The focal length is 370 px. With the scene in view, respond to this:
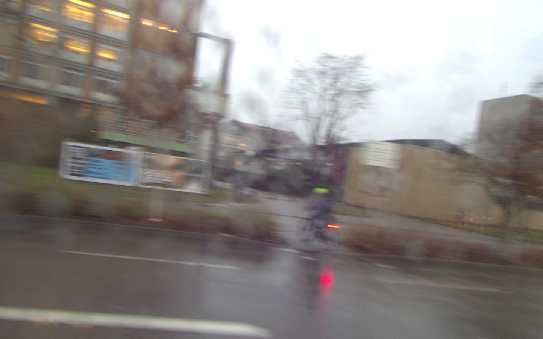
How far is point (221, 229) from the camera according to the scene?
417 inches

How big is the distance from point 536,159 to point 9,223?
15530 millimetres

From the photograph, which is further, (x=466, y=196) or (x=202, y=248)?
(x=466, y=196)

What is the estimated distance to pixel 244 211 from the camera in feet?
37.5

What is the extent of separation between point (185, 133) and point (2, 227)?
5029 millimetres

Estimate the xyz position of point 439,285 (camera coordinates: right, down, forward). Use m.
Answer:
(3.60, 2.38, 7.62)

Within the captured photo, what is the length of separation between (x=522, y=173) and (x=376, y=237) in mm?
6096

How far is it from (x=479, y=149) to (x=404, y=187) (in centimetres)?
988

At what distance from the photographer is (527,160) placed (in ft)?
40.1

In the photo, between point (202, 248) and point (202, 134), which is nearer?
point (202, 248)

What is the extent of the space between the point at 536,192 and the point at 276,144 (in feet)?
123

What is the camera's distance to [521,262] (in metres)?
12.9

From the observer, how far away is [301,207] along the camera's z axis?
2358cm

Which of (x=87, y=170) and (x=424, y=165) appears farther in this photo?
(x=424, y=165)

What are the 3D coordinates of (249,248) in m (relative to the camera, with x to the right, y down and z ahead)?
(-0.62, 2.13, 10.35)

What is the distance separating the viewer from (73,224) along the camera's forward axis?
9.46 m

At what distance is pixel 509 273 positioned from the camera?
11340 mm

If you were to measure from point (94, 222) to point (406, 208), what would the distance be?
26.3 metres

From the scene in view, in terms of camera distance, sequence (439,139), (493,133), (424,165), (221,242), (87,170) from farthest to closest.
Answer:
(439,139)
(424,165)
(493,133)
(87,170)
(221,242)

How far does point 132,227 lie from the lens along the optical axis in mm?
9655

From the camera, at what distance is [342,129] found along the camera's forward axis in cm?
4561

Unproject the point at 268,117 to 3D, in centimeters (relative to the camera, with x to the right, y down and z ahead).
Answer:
(-31, -686, 5164)

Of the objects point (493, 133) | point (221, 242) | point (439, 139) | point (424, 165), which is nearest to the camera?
point (221, 242)
